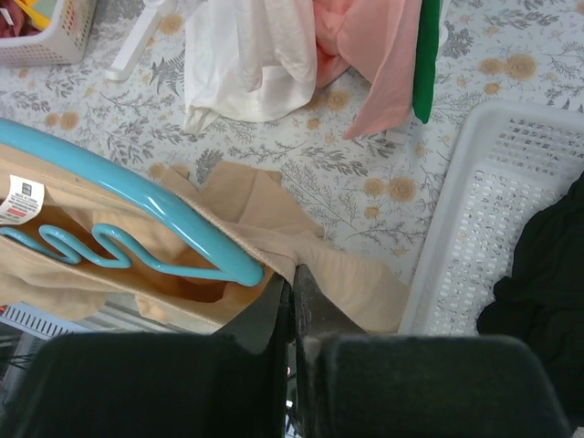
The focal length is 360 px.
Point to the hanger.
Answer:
(129, 187)

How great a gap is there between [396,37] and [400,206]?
28.0 cm

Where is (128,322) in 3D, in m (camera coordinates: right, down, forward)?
(-0.257, 0.153, 0.546)

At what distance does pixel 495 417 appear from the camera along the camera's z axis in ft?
0.098

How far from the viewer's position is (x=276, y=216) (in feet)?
1.725

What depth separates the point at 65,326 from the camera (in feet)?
1.843

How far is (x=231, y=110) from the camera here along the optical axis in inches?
23.05

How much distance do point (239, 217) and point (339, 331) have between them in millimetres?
470

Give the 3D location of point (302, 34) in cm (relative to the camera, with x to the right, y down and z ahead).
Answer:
(0.8, -20.2, 38.0)

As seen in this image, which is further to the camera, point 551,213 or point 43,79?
point 43,79

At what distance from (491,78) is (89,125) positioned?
690mm

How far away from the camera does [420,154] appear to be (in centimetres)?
53.2

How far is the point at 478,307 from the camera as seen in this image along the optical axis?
1.526 feet

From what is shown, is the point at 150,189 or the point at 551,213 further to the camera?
the point at 551,213

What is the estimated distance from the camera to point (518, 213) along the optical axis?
1.591 ft

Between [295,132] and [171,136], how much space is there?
8.59 inches

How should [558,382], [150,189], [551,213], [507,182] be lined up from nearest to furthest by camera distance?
[150,189] < [558,382] < [551,213] < [507,182]

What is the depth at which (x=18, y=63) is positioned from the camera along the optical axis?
70.0 cm
